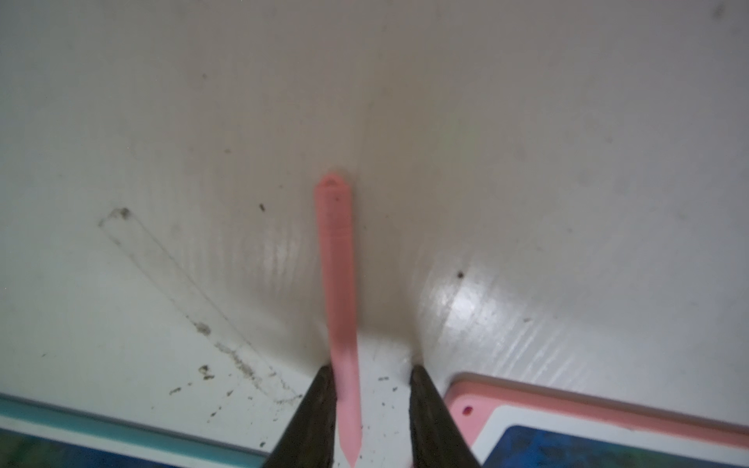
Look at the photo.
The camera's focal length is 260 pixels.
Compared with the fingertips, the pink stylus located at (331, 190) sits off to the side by 1 centimeter left.
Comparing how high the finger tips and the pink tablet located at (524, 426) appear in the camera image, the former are higher.
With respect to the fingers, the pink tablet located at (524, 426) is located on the right.
